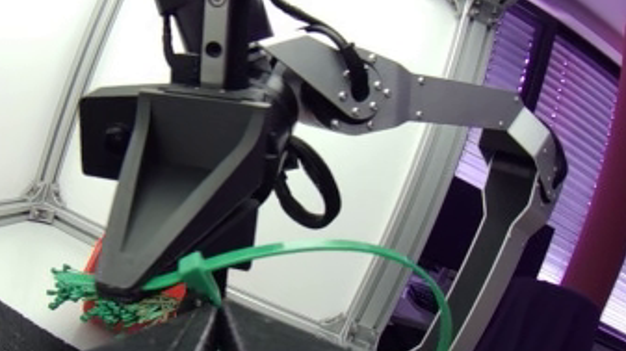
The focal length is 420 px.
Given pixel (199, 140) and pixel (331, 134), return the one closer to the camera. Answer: Pixel (199, 140)
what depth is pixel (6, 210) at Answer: 0.635 meters
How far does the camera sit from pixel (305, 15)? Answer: 0.252 meters
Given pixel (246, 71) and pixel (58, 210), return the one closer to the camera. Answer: Pixel (246, 71)
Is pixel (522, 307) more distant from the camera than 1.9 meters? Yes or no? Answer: No
